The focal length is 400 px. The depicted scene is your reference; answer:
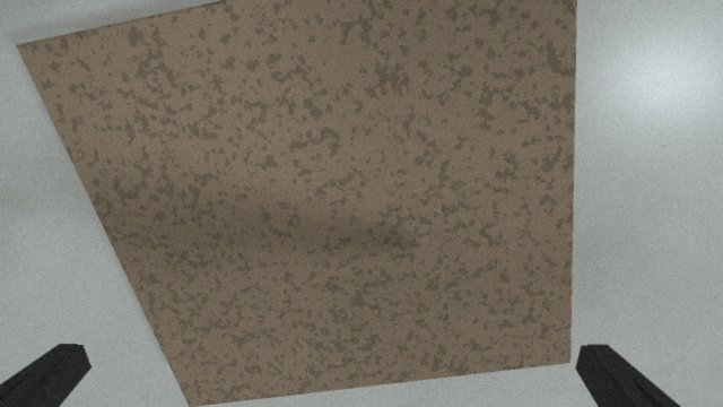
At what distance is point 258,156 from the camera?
123mm

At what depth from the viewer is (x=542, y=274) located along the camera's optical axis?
0.137m

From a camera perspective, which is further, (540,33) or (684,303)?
(684,303)

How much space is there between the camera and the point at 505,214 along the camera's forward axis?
12.8cm

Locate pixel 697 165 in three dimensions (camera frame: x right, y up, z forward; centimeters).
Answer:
(12.3, 1.4, 14.8)

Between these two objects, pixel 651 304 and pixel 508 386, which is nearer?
pixel 651 304

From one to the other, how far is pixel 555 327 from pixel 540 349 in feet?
0.036

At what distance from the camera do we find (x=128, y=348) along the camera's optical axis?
0.623 ft

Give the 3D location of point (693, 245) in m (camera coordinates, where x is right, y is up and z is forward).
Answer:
(0.132, -0.017, 0.161)

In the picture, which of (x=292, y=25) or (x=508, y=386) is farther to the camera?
(x=508, y=386)

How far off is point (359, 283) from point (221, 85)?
7.7cm

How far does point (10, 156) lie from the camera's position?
0.154 meters

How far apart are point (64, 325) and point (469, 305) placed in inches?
7.10

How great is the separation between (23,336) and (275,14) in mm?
193

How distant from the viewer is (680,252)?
0.162 m

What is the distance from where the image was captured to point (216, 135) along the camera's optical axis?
12.1cm

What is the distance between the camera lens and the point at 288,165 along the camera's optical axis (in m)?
0.124
